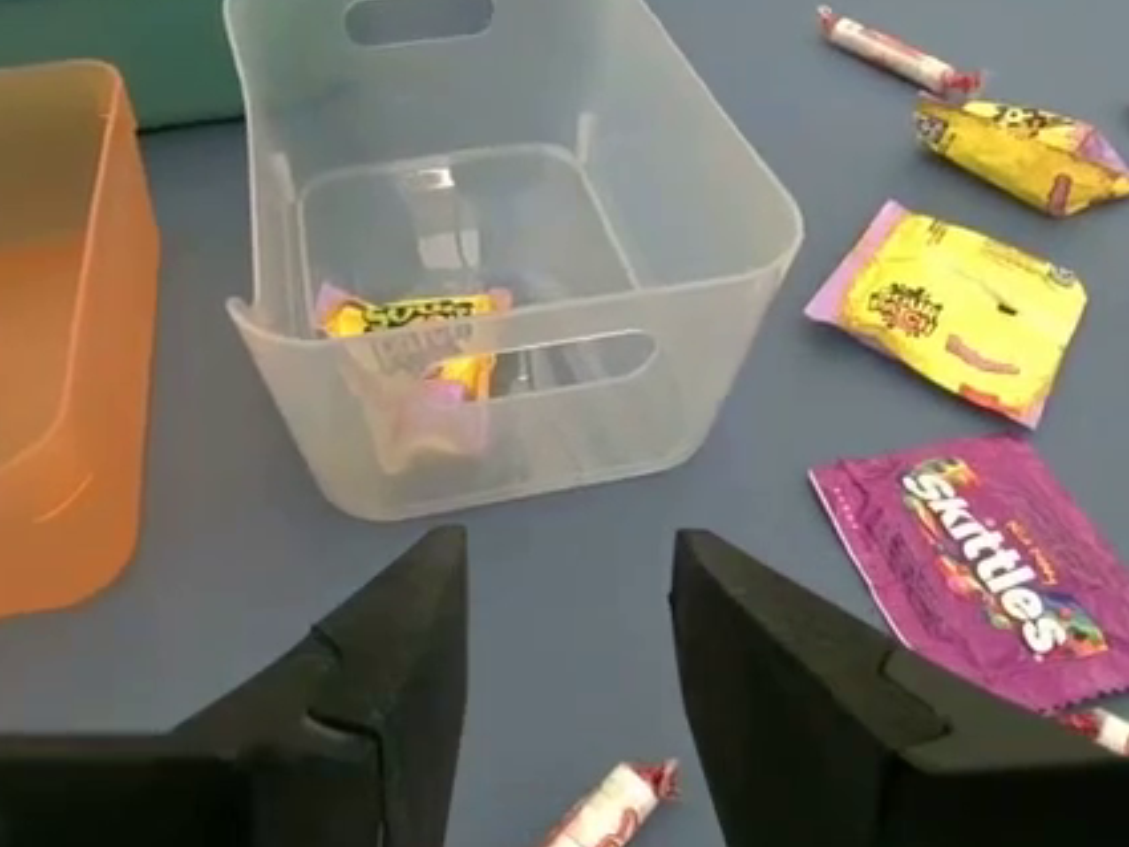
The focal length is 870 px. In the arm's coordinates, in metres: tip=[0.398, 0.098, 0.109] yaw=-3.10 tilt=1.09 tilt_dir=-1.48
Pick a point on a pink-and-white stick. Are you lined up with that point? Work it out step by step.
Pink-and-white stick: pixel (585, 835)
Going straight down, the gripper lands at: (589, 818)
Gap right in the picture ≈ -0.001 m
Gap up in the picture ≈ -0.004 m
Picture right, in the arm's axes = (cos(yaw), sin(yaw)) = (cos(-3.10), sin(-3.10)) = (-0.999, -0.042)
Picture up, in the arm's axes = (-sin(yaw), cos(yaw)) = (0.042, -0.999)
Move = gap right * picture right + gap up * picture up = -0.001 * (-0.999, -0.042) + (-0.004) * (0.042, -0.999) = (0.001, 0.004) m
Goal = tip + move = (0.398, 0.098) + (0.001, 0.004) = (0.399, 0.102) m
Distance to move = sqrt(0.001^2 + 0.004^2) = 0.004 m
Lined up (within 0.02 m)? 0.004 < 0.02, so yes
